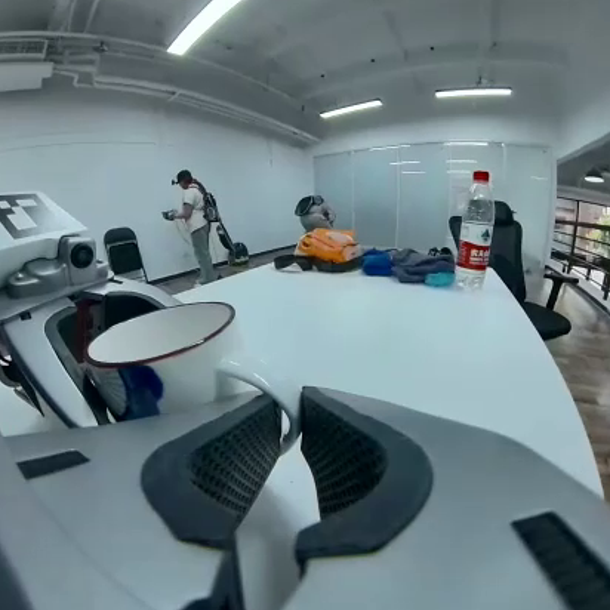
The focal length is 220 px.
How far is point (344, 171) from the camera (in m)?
5.20
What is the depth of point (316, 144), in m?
5.52
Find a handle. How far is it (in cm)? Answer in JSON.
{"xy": [252, 370], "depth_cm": 9.6}
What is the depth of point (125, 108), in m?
2.49
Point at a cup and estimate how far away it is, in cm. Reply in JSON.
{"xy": [175, 357], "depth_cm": 8.9}
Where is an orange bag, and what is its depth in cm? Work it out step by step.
Position in the image: (323, 245)
Edges: (299, 242), (360, 248)
Size in the image = sqrt((360 - 299)^2 + (248 - 242)^2) = 61 px
Actual size ≈ 16.2 cm
Distance from the camera = focal length * actual size / size in the image = 220 * 16.2 / 61 = 58.4 cm
